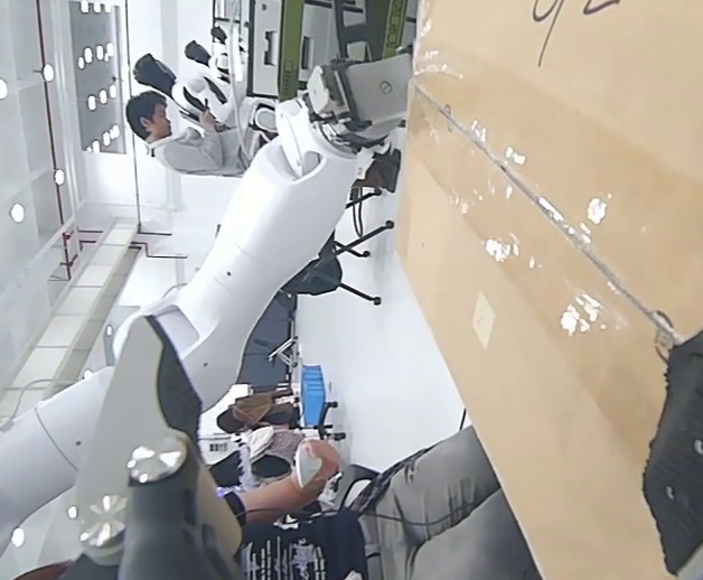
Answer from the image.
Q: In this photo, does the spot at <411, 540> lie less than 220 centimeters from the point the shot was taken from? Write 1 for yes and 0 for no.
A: 1
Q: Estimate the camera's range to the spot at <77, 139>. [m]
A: The depth is 6.770 meters.
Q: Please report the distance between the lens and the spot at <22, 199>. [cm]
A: Roughly 655.9 centimeters from the viewpoint.
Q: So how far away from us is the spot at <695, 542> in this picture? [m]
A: About 0.069 meters from the camera.
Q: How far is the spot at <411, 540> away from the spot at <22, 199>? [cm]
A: Best guess: 683.2 centimeters.
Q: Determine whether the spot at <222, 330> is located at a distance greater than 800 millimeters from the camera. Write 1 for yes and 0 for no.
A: 0
